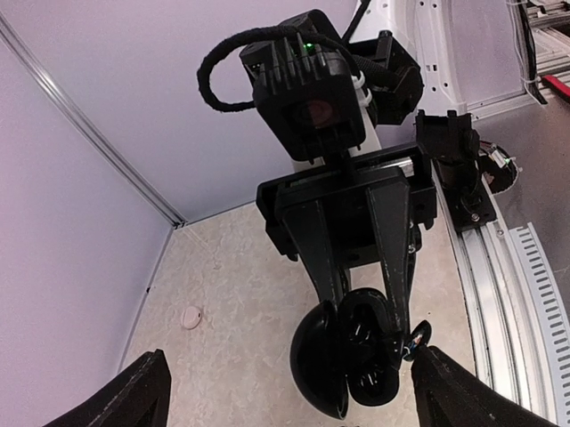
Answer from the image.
Out of pixel column 341, row 20 and pixel column 253, row 177, the one further from the camera is pixel column 253, row 177.
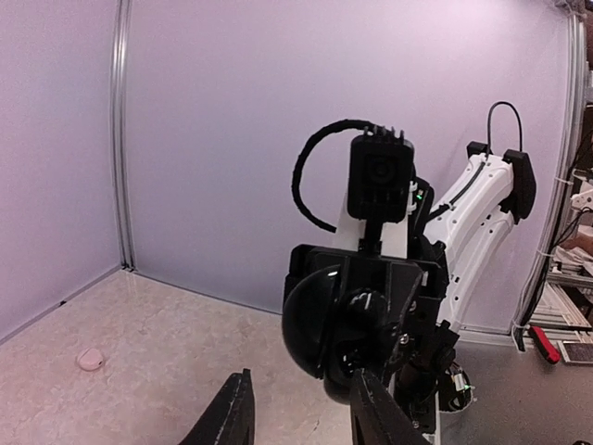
Out of pixel column 85, row 206 and pixel column 446, row 177, the one further from the camera is pixel column 85, row 206.
